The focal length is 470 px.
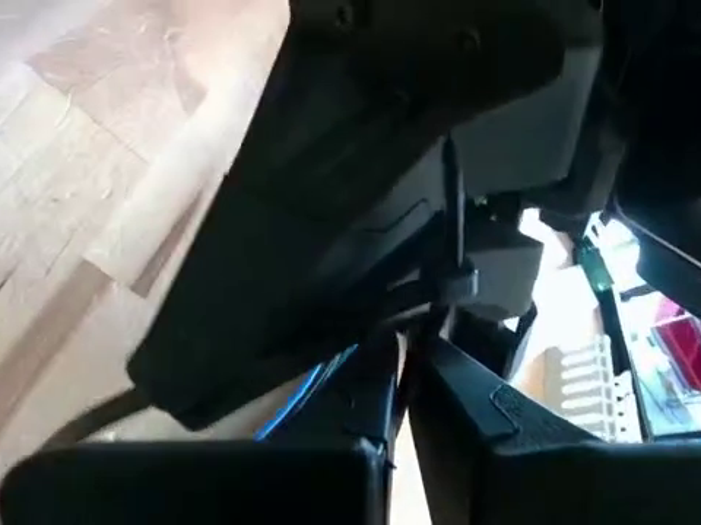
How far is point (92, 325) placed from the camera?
0.405 ft

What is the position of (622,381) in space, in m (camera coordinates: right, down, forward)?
(0.208, 0.091, 0.355)

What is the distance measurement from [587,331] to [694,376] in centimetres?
381.7

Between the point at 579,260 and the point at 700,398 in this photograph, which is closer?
the point at 579,260

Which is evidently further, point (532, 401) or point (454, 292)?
point (454, 292)

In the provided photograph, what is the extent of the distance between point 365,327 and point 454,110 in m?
0.039

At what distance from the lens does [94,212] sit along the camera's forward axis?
0.441ft

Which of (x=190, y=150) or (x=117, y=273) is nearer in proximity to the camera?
(x=117, y=273)

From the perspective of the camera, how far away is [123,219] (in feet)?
0.461

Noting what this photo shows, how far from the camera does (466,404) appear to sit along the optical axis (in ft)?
0.217

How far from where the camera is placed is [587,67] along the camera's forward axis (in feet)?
0.247

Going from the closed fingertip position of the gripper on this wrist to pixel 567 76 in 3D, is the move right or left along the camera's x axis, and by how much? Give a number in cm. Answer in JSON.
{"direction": "right", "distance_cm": 2.2}

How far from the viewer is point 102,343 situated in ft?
0.406

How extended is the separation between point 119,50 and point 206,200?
0.189ft

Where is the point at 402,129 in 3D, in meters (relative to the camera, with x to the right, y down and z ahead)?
(0.008, -0.021, 0.075)

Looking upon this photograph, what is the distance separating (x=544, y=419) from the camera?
62 mm

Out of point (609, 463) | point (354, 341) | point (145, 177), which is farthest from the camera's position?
point (145, 177)

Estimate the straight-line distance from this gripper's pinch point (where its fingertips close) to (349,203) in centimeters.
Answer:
4.8

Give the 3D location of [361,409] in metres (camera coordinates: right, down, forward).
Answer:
(0.001, 0.020, 0.065)

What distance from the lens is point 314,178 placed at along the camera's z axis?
0.074 m

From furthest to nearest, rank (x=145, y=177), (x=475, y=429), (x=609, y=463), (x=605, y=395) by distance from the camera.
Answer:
(x=605, y=395) > (x=145, y=177) > (x=475, y=429) > (x=609, y=463)

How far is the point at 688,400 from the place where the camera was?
3426mm

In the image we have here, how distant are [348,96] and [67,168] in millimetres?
97

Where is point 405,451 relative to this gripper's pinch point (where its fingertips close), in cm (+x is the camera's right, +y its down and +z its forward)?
(1.1, 6.1, 9.0)

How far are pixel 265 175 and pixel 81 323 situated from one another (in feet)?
0.256

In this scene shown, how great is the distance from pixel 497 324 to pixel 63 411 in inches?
4.98

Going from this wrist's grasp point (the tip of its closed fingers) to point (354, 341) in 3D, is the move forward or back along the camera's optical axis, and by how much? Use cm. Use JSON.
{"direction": "back", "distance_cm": 2.3}
